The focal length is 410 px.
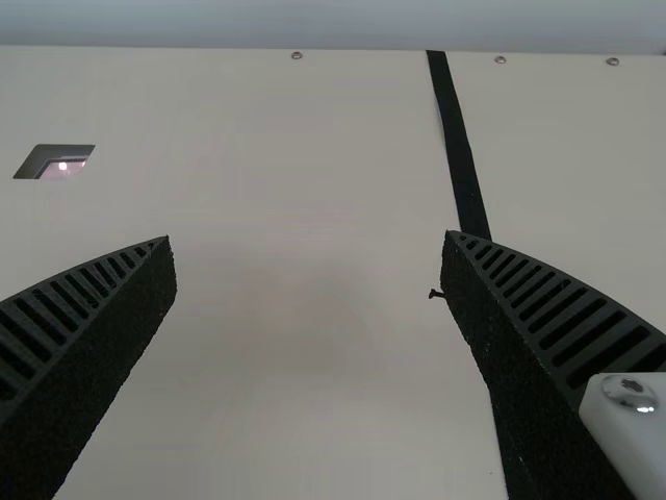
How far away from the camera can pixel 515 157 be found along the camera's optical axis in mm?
402

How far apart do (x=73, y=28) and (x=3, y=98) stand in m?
0.177

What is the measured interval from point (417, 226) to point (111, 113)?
34.9cm

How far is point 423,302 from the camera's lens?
30.4cm

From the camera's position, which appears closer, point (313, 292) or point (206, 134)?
point (313, 292)

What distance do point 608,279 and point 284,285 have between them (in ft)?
0.831

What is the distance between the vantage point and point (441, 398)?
0.859ft

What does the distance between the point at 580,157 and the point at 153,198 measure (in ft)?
1.350

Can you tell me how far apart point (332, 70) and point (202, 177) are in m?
0.224

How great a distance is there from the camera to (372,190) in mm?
373

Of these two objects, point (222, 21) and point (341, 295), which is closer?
point (341, 295)

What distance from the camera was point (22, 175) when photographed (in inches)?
14.96

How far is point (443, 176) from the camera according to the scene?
1.262 ft

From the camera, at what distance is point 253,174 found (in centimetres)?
38.3

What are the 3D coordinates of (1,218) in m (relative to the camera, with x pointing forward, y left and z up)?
(0.346, 0.285, 0.027)

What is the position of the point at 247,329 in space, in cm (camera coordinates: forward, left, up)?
(28.8, 6.1, -5.6)

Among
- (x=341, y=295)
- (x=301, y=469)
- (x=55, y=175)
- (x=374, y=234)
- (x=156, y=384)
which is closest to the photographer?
(x=301, y=469)

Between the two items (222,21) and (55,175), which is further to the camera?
(222,21)

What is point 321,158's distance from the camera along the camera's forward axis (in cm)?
39.7

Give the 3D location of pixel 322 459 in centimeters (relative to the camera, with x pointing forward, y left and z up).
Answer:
(23.9, 0.7, -12.4)

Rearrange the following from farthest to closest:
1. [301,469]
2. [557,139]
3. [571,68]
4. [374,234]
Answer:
[571,68], [557,139], [374,234], [301,469]

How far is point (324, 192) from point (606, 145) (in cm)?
30.0

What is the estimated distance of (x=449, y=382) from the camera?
26.9 cm
